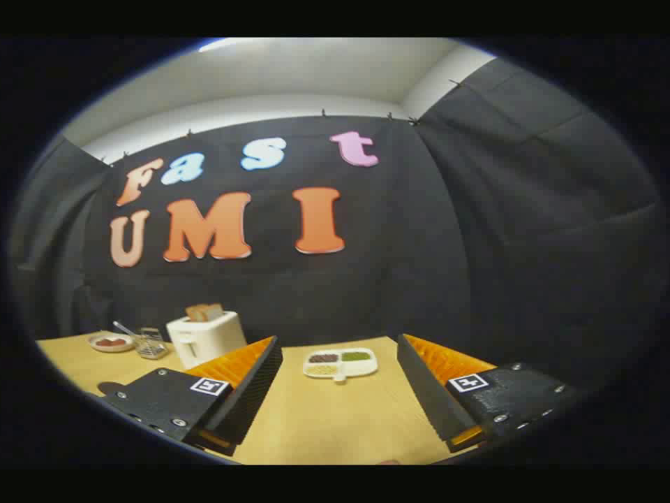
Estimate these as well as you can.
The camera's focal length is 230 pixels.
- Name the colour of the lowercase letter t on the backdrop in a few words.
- Pinkish purple
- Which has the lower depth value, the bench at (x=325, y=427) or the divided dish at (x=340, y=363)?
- The bench
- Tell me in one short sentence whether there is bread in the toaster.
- Yes, there is bread sticking out of the toaster.
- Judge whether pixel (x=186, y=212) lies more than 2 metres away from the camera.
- No
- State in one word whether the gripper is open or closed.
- Open
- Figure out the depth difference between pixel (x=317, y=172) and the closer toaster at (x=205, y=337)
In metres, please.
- Approximately 0.462 metres
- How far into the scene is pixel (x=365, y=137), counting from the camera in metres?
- Approximately 0.898 metres
